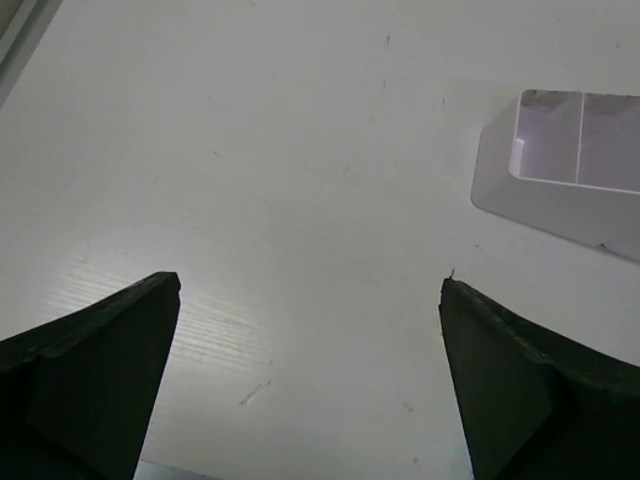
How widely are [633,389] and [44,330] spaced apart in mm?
103

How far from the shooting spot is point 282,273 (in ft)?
1.32

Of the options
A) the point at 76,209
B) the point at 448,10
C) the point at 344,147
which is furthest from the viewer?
the point at 448,10

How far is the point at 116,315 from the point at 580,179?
467 millimetres

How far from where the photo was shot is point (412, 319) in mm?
416

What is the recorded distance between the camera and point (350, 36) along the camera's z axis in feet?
1.59

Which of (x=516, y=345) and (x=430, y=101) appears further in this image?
(x=430, y=101)

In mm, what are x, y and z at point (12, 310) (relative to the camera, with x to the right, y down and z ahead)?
(-225, 52, 354)

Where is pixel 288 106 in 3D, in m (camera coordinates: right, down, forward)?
(-0.029, -0.124, 0.448)

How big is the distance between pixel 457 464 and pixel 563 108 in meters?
0.32

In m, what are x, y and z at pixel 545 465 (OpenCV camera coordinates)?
(0.037, 0.037, 0.078)

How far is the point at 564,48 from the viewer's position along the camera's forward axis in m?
0.55

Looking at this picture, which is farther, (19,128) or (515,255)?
(515,255)

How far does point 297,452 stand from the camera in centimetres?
36.8

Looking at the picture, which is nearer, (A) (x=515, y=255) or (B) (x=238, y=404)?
(B) (x=238, y=404)

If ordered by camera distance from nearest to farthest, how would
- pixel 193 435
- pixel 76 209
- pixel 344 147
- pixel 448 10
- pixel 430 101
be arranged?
pixel 193 435
pixel 76 209
pixel 344 147
pixel 430 101
pixel 448 10

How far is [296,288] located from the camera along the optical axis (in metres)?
0.40

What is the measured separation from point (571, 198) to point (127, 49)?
1.337 ft

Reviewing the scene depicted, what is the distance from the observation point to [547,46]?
0.54 m

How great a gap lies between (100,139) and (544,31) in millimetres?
491

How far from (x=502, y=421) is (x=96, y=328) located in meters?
0.08

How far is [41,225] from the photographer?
0.37 metres

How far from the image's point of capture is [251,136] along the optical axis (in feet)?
1.42
